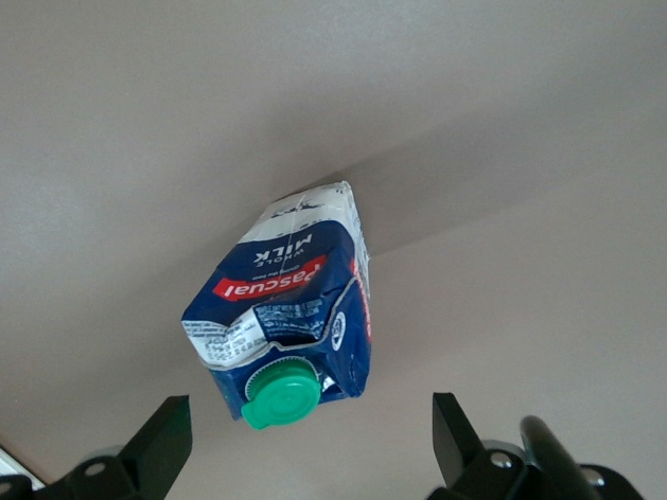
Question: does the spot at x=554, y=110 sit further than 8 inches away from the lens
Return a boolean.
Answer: true

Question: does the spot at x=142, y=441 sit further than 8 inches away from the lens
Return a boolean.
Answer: false

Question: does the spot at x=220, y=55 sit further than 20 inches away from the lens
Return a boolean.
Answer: false

